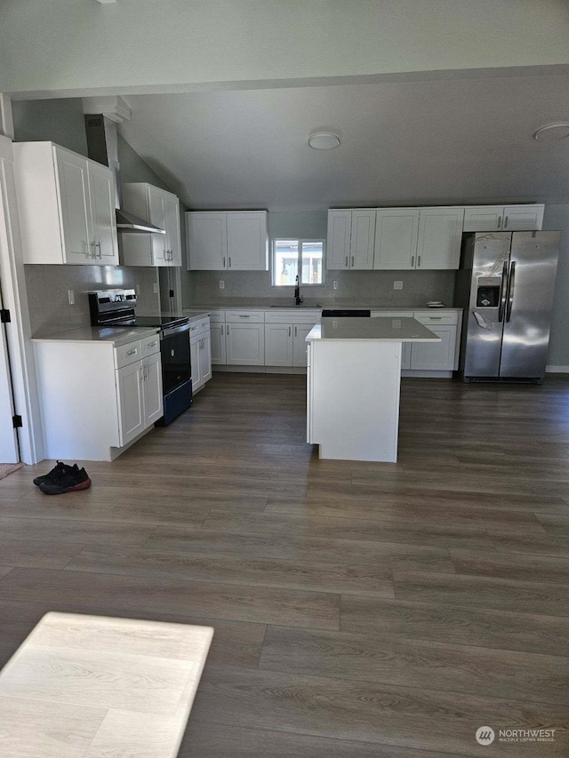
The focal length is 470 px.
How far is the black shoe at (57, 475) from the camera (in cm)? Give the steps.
Edge pixels: (33, 483), (76, 464)
Actual size across the line of sight ≈ 29.4 cm
Size in the image = sqrt((76 - 33)^2 + (483 - 464)^2) = 47 px
Distance = focal length * actual size / size in the image = 470 * 29.4 / 47 = 294.0 cm
